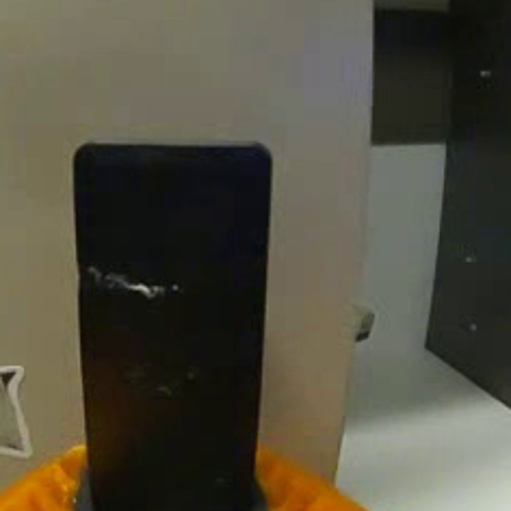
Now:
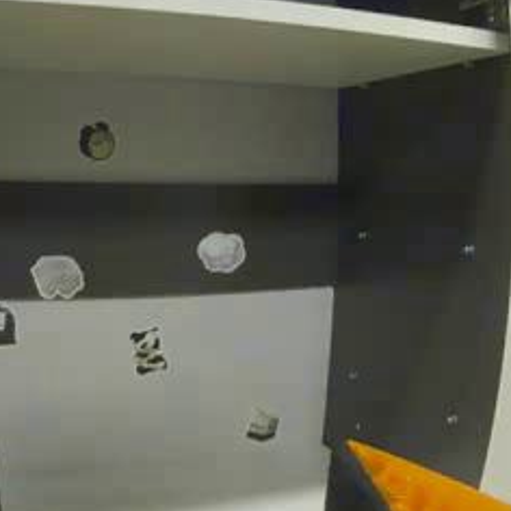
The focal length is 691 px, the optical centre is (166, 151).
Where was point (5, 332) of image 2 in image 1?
hidden
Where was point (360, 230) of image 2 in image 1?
[482, 67]
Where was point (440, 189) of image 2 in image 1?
out of view
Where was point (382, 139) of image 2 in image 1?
out of view
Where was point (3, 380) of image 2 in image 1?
hidden
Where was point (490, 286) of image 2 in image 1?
out of view
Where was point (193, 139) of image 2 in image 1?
out of view
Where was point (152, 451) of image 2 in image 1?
hidden
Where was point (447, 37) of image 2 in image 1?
out of view
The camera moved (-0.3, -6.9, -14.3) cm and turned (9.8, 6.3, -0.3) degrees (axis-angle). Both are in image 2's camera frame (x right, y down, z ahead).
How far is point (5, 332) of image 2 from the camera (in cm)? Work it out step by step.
Match in image 1: hidden, so can't triangulate
Estimated depth ~ 60.7 cm
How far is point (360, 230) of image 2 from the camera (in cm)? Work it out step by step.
Match in image 1: (482, 67)
Lens distortion: too large to triangulate
Estimated depth ~ 64.9 cm
